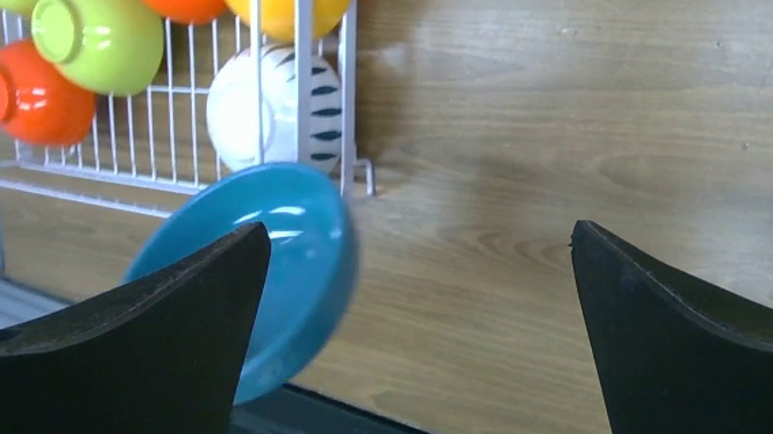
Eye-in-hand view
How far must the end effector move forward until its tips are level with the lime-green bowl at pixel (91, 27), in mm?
276 millimetres.
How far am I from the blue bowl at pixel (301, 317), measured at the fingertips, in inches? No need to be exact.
3 inches.
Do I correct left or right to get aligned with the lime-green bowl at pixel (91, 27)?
Left.
